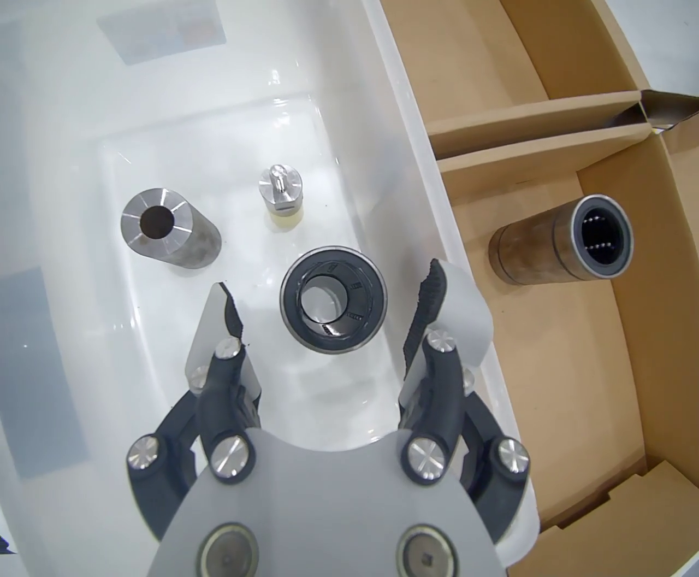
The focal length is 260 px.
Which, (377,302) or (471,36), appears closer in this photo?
(377,302)

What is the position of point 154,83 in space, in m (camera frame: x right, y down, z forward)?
(-0.145, -0.150, 0.192)

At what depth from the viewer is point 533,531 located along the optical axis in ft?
0.321

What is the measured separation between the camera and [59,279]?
172mm

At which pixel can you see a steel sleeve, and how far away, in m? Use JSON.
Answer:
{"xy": [170, 234], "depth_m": 0.136}

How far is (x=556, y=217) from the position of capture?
0.155 m

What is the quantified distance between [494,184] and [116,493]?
0.357 metres

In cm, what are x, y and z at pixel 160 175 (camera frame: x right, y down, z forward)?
(-13.4, -7.5, 18.8)

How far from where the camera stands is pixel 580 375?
21.5 centimetres

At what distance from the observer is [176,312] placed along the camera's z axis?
0.597ft

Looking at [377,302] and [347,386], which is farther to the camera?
[347,386]

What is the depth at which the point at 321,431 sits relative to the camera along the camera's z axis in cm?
18.8

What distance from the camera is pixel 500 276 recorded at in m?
0.211

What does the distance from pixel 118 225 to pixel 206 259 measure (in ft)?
0.233

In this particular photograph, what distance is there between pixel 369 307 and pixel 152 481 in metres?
0.096

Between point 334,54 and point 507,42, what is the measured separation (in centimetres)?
20.4

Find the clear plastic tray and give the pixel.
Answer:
[414,165]

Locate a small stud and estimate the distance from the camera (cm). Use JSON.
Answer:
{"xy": [279, 190], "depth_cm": 14.9}

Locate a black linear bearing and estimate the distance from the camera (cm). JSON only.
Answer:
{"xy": [305, 322], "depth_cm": 12.3}

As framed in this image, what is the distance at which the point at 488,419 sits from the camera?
0.260ft

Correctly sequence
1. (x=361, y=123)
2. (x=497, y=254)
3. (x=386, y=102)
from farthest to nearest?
(x=497, y=254) → (x=361, y=123) → (x=386, y=102)
